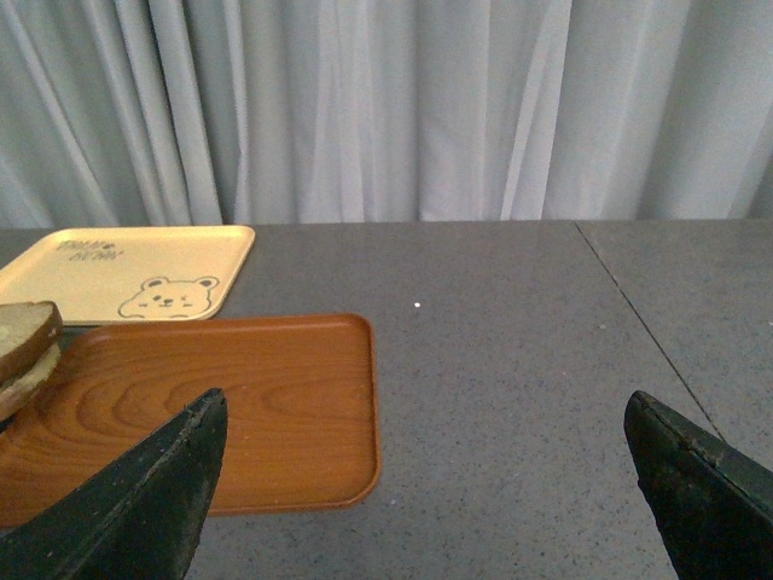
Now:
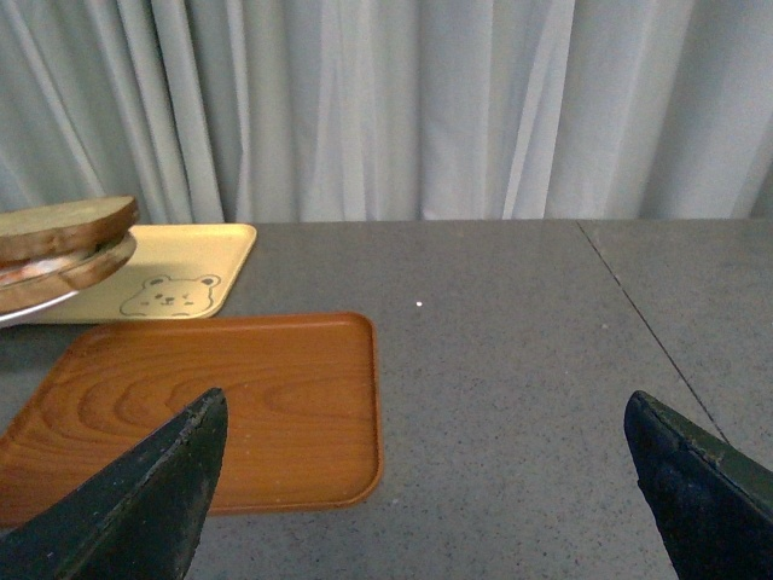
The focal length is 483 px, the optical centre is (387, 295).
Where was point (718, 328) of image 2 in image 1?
[715, 328]
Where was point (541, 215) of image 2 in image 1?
[539, 216]
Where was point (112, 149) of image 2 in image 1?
[111, 151]
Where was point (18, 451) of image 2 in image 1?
[17, 453]
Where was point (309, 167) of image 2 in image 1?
[308, 169]
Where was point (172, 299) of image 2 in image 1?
[170, 300]
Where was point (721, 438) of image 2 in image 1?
[719, 437]
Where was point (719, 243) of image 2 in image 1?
[716, 243]
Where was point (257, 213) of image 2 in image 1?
[256, 215]
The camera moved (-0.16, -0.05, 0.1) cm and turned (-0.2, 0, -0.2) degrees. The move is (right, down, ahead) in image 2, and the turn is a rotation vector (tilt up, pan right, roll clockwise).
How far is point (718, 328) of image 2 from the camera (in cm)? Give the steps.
In image 1: (715, 328)
Lens distortion: small
Without the rotation = (715, 328) rotated by (0.2, 0, 0.2) degrees = (715, 327)
Shift in x = 715 - 718 = -3 px, too small to triangulate
Depth by eye: about 50.8 cm
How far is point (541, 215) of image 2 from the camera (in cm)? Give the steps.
In image 1: (539, 216)
Lens distortion: small
Without the rotation = (539, 216) rotated by (0.2, 0, 0.2) degrees = (539, 215)
Shift in x = 539 - 541 = -2 px, too small to triangulate
Depth by eye: about 71.9 cm
